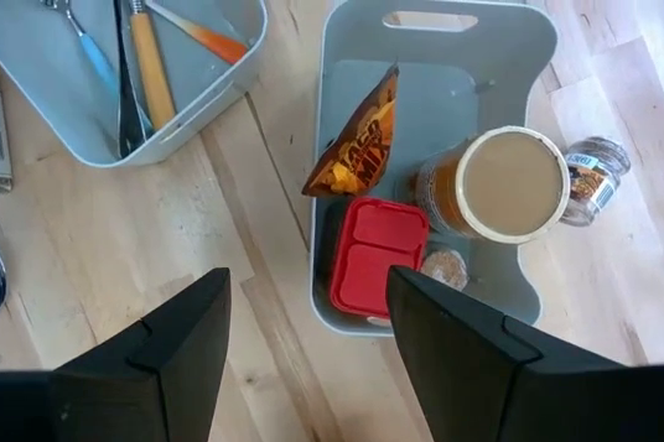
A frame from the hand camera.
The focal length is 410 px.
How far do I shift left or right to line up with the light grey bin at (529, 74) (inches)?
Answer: 5.8 inches right.
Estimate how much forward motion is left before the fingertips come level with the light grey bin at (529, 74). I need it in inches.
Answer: Approximately 6.8 inches.
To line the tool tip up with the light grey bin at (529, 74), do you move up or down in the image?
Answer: Up.
